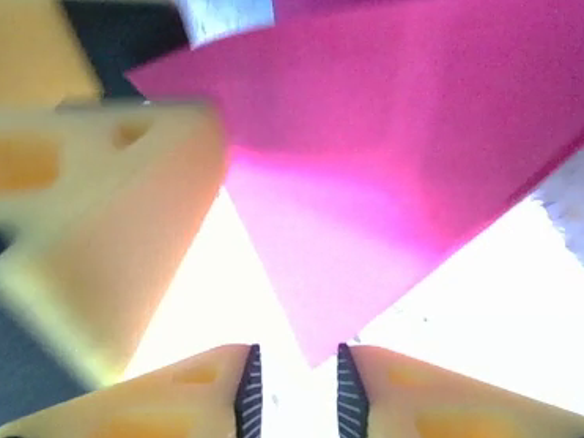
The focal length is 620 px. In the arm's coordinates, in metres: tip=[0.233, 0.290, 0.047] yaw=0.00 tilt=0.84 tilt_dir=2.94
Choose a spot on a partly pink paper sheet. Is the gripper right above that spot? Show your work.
Partly pink paper sheet: pixel (419, 145)
Going straight down, the gripper lands at: (455, 278)
Gap right in the image ≈ -0.005 m
Gap up in the image ≈ 0.027 m
Image right, in the arm's axes = (cos(yaw), sin(yaw)) = (cos(0.00), sin(0.00)) = (1.000, 0.000)
Image up, in the arm's axes = (-sin(yaw), cos(yaw)) = (0.000, 1.000)
Move = gap right × image right + gap up × image up = -0.005 × (1.000, 0.000) + 0.027 × (0.000, 1.000) = (-0.005, 0.027) m
Goal = tip + move = (0.233, 0.290) + (-0.005, 0.027) = (0.228, 0.317) m
Distance to move = √((-0.005)² + 0.027²) = 0.027 m
Lined up (within 0.02 m)? 0.027 ≥ 0.02, so no
